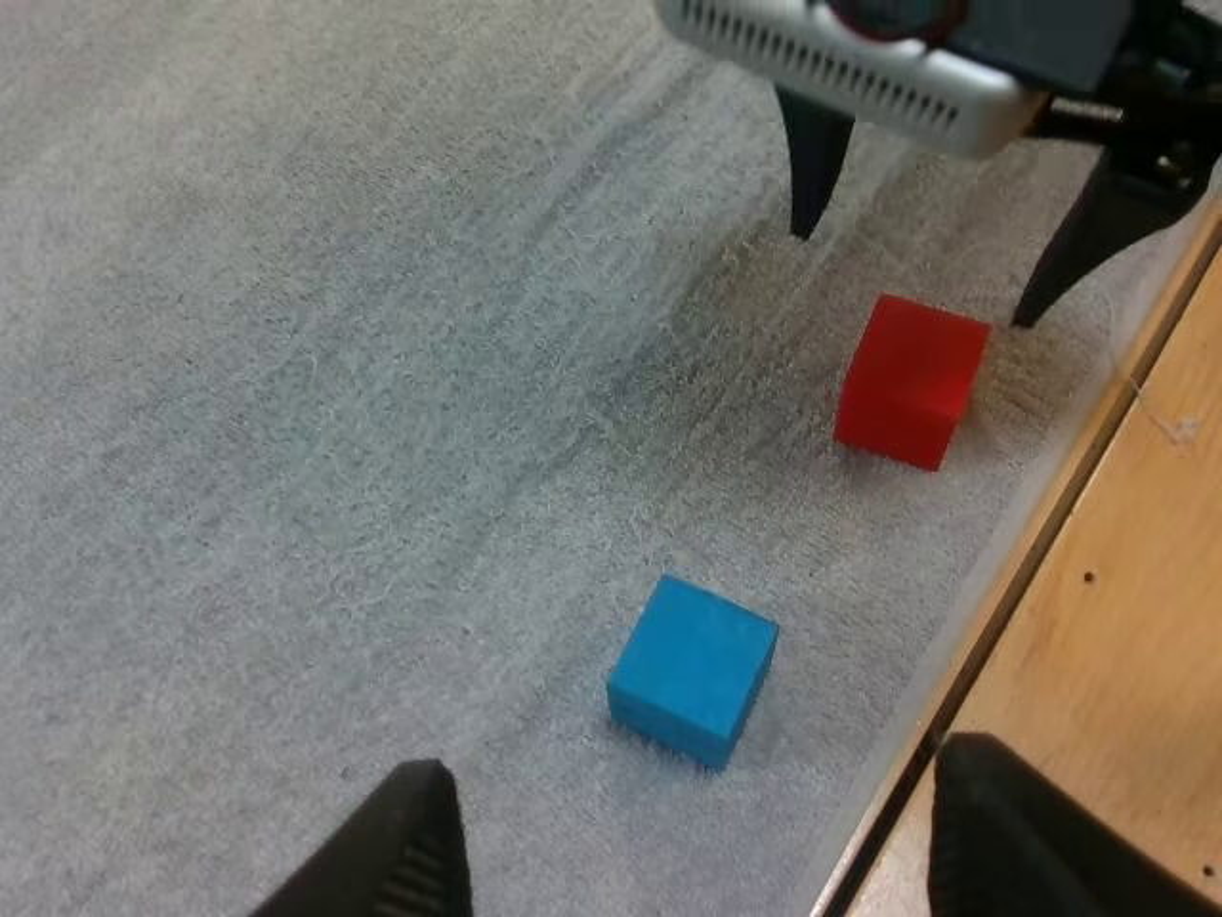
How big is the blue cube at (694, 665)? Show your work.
Physical size ≈ 5.1 cm
Edges: (657, 741), (727, 600)
Size in pixels = √((727 - 657)² + (741 - 600)²) = 157 px
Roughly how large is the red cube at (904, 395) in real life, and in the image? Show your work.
Physical size ≈ 5.3 cm
Edges: (886, 454), (932, 309)
Size in pixels = √((932 - 886)² + (454 - 309)²) = 152 px
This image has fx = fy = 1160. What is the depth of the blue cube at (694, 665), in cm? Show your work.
Depth = focal length · physical size / size in pixels = 1160 · 5.1 / 157 = 37.7 cm
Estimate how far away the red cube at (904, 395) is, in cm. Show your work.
Depth = focal length · physical size / size in pixels = 1160 · 5.3 / 152 = 40.4 cm
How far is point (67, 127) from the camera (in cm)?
50.7
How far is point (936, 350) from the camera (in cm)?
39.2
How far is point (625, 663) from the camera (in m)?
0.346
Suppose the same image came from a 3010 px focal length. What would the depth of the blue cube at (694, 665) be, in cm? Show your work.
Depth = focal length · physical size / size in pixels = 3010 · 5.1 / 157 = 97.8 cm
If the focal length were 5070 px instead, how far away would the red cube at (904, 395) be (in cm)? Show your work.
Depth = focal length · physical size / size in pixels = 5070 · 5.3 / 152 = 176.8 cm
